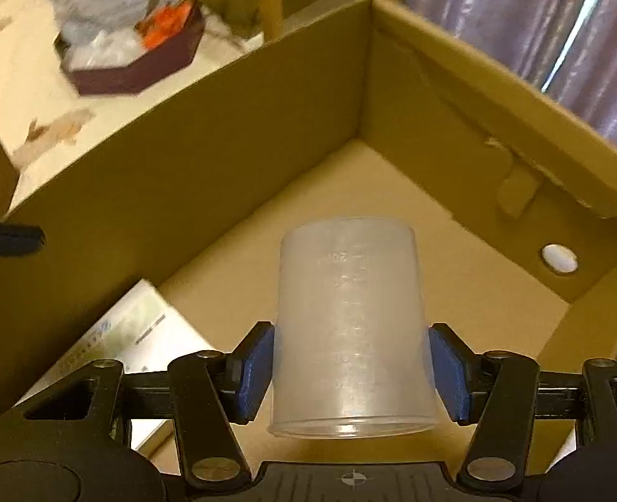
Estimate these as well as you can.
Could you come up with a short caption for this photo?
Gripper holding a clear cup over a cardboard box
For the plastic cup at (348, 327) and the cardboard box at (229, 120), whose distance to the camera is larger? Answer in a sentence.
The cardboard box is more distant.
Please compute the straight-line distance between the cardboard box at (229, 120) and the plastic cup at (348, 327). Answer in a sentence.
It comes to 15.7 cm.
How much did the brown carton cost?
I can't tell what the carton cost from a photo.
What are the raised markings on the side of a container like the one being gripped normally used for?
Measuring liquid volume
Estimate the distance that separates point (372, 289) and point (125, 240). Tell me briefly.
Looks like 16.4 cm.
